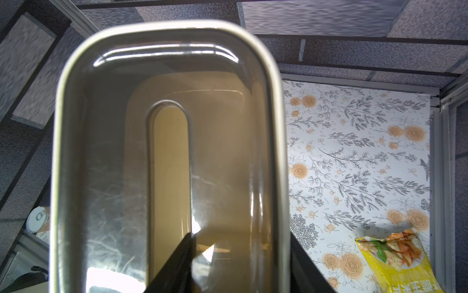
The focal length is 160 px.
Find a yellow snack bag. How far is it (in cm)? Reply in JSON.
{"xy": [394, 261], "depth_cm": 31.2}
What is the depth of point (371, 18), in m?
0.372
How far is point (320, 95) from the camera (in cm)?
49.4
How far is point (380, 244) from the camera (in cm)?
33.6
